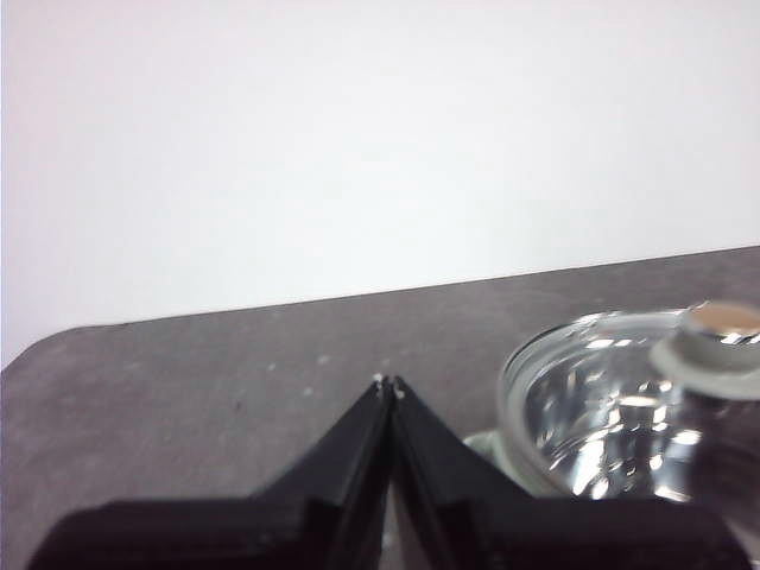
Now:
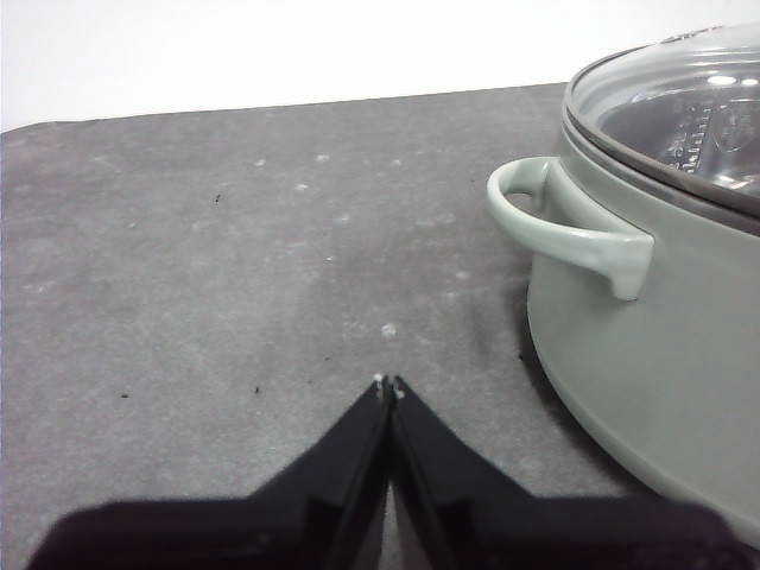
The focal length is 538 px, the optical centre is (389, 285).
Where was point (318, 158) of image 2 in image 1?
[320, 361]
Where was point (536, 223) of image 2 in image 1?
hidden
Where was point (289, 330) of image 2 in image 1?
hidden
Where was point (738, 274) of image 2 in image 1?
hidden
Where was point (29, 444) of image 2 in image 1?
out of view
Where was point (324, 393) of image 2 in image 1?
out of view
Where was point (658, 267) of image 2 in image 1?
hidden
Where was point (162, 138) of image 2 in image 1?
[185, 341]
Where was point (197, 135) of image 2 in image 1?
[215, 338]
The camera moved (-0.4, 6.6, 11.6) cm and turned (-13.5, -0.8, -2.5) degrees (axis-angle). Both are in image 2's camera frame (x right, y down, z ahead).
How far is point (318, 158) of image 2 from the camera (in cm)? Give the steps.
In image 1: (320, 361)
Lens distortion: small
Corrected for the turn = (320, 361) rotated by (13.5, 0.8, 2.5) degrees = (327, 231)
Parallax in y = 231 - 158 = 73 px
Pixels from centre = 231 - 285 = -54 px
Depth = (focal length * move down - pixels from centre * move ahead) / parallax = (538 * 6.6 - (-54) * 11.6) / 73 = (3550.8 - (-626.4)) / 73 = 4177.2 / 73 = 57.2 cm
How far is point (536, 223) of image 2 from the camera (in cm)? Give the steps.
In image 1: hidden, so can't triangulate
Depth ≈ 18.2 cm
